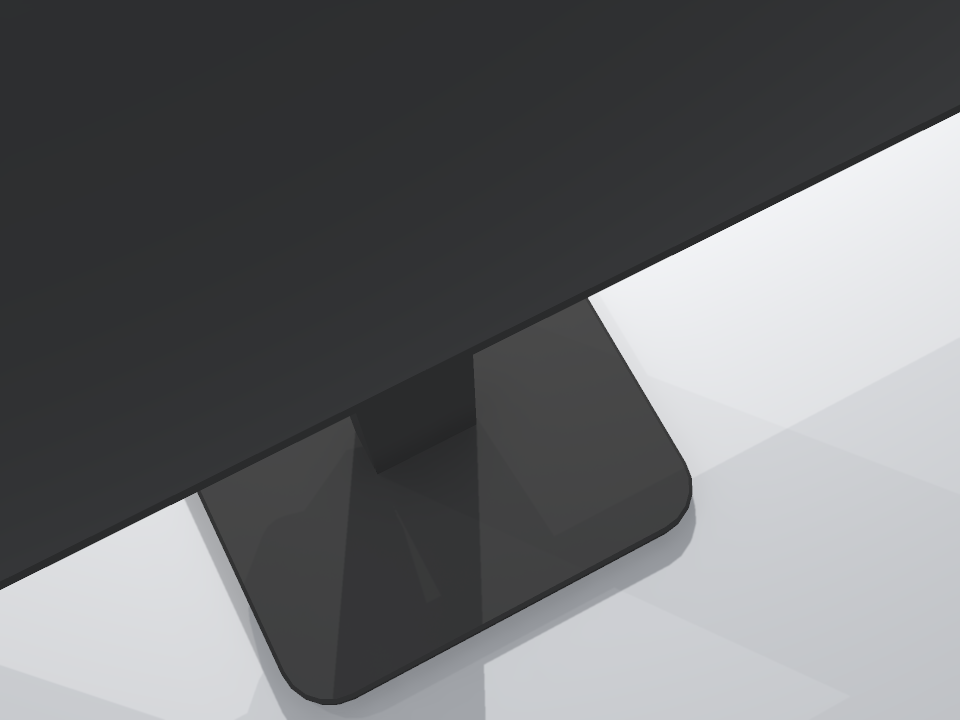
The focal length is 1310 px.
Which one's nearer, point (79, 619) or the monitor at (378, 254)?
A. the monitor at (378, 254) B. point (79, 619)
A. the monitor at (378, 254)

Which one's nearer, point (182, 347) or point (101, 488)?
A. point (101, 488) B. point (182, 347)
B. point (182, 347)

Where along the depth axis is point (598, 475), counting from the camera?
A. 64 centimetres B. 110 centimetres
A. 64 centimetres

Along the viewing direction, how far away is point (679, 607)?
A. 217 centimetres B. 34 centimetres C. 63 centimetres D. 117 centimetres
C. 63 centimetres

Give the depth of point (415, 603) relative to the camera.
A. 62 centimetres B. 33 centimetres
A. 62 centimetres

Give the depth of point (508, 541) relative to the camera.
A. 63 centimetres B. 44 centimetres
A. 63 centimetres

